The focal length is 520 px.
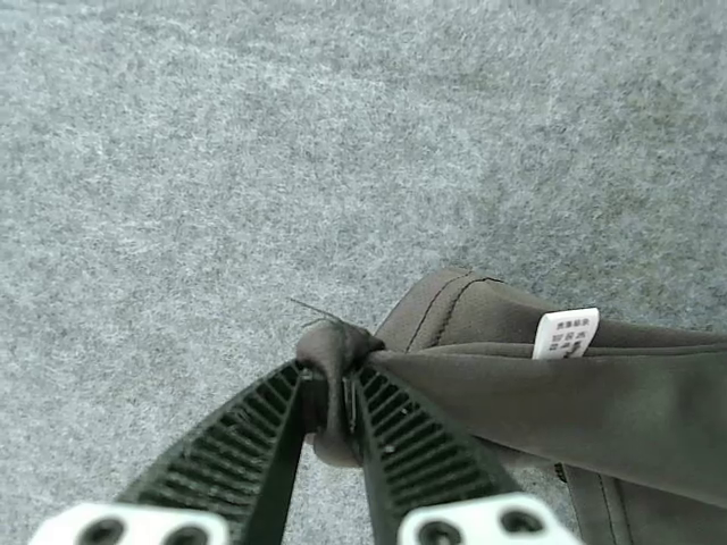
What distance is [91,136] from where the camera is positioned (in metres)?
0.211

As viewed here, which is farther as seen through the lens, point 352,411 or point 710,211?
point 710,211

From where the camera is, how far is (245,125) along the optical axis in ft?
0.659

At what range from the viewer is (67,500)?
0.782 feet

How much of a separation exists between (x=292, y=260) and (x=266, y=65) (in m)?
0.075

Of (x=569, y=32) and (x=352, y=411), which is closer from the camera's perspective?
(x=352, y=411)

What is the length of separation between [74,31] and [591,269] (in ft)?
0.717

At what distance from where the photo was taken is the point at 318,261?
0.672 ft

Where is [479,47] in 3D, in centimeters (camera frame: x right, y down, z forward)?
(4.5, -7.8, 18.4)

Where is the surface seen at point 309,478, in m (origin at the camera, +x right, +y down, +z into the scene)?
(-0.018, 0.089, 0.220)

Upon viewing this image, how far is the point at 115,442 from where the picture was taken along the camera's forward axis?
0.756 feet

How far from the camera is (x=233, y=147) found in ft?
0.665

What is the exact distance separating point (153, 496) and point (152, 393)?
155 mm

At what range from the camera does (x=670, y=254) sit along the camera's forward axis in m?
0.186

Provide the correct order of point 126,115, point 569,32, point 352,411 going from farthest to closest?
point 126,115
point 569,32
point 352,411

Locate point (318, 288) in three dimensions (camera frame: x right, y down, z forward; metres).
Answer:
(-0.013, 0.008, 0.206)

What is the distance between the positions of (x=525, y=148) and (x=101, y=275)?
0.581ft

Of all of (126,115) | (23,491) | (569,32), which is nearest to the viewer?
(569,32)

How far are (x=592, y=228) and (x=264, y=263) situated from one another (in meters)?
0.124

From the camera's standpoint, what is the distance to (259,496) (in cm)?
8.2

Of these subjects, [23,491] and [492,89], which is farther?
[23,491]

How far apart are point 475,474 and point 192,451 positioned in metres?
0.048

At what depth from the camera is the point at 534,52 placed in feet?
0.598
